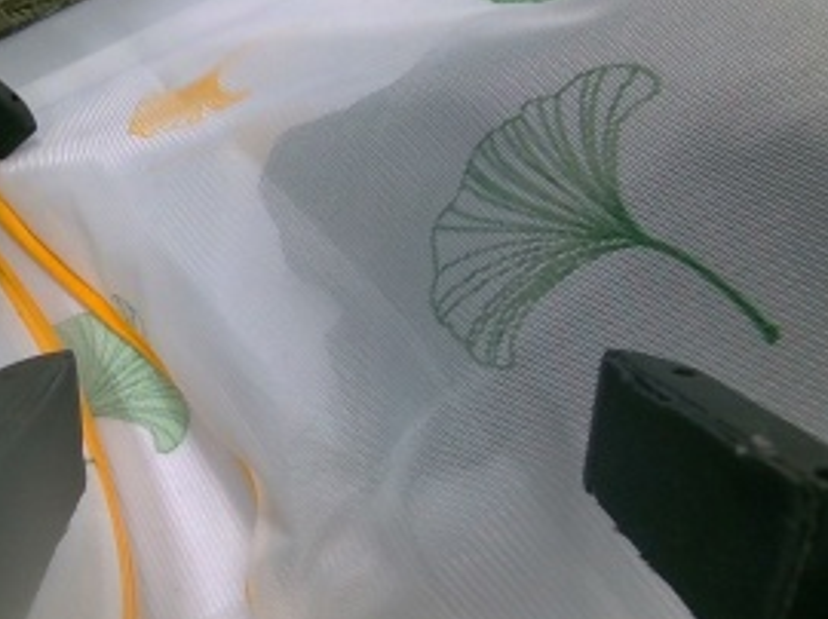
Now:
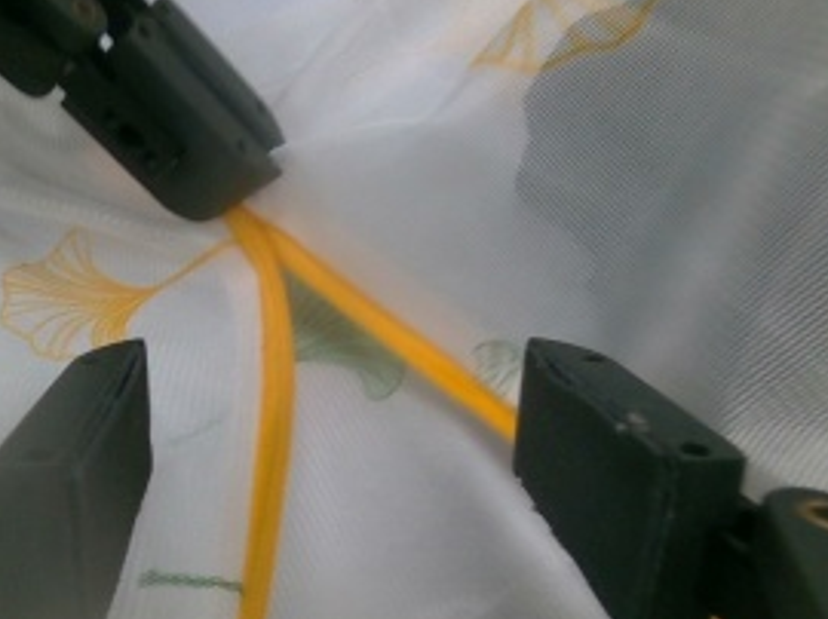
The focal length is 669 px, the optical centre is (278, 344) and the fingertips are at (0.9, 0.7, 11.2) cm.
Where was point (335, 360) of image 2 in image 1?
[125, 415]
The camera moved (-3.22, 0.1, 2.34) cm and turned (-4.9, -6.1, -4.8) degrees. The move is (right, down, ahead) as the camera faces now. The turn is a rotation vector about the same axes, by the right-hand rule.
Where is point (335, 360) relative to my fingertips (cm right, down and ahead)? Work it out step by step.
Same point in image 1: (125, 415)
Lens distortion: small
With the camera's turn undone = (125, 415) rotated by (4.9, 6.1, 4.8) degrees = (196, 347)
Parallax in x = 196 - 335 = -139 px
Pixels from centre = 196 - 278 = -82 px
Depth = (focal length · move right - pixels from centre · move ahead) / parallax = (669 · (-3.22) - (-82) · 2.34) / (-139) = (-2154.18 - (-191.88)) / (-139) = -1962.3 / (-139) = 14.1 cm
Right of the camera = (x - centre x) · depth / focal length = (335 - 278) · 14.1 / 669 = 1.2 cm
Down from the camera = (y - centre y) · depth / focal length = (360 - 344) · 14.1 / 669 = 0.3 cm
From the fingertips = (right, down, depth) - fingertips = (1.2, 0.3, 14.1) - (0.9, 0.7, 11.2) = (0.3, -0.4, 2.9) cm
Between the fingers? no
